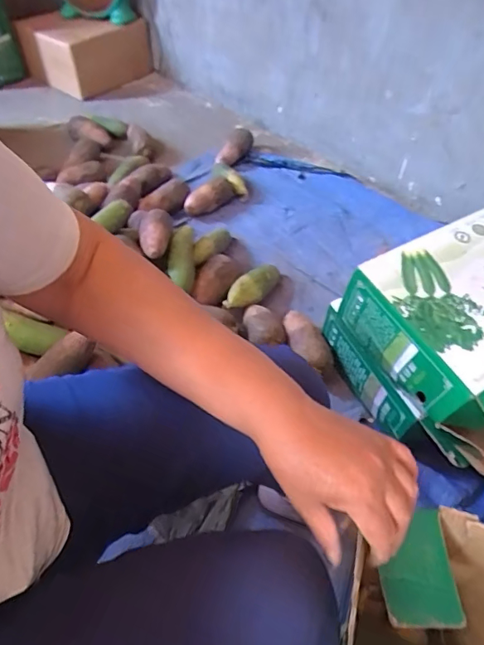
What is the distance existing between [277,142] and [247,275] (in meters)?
0.724

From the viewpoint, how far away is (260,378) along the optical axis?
1.221 ft

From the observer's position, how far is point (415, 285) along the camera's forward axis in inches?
30.39

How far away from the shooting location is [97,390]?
438 mm

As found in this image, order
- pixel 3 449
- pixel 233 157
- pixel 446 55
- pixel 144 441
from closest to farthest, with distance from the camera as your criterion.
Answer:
pixel 3 449 → pixel 144 441 → pixel 446 55 → pixel 233 157

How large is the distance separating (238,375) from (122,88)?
164.1cm

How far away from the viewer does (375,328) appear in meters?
0.785

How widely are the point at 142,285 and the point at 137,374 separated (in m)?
0.090

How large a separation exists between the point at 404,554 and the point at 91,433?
11.40 inches

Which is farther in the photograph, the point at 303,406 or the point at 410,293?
the point at 410,293

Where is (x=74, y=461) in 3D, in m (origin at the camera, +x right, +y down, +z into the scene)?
(-0.145, 0.120, 0.426)

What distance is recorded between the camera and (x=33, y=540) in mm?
375

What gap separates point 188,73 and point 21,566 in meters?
1.667

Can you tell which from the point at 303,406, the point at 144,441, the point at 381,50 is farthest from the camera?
the point at 381,50

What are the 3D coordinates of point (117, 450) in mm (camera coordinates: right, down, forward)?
(-107, 110, 423)

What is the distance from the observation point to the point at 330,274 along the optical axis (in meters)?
1.184

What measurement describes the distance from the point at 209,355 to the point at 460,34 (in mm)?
1095

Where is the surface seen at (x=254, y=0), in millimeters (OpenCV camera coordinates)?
(36, -914, 1399)

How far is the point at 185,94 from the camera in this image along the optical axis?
1.693m

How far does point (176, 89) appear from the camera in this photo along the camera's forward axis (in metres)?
1.712

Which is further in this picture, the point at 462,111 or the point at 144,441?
the point at 462,111

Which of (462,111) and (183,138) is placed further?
(183,138)

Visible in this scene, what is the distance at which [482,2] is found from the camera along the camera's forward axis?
1.001 metres
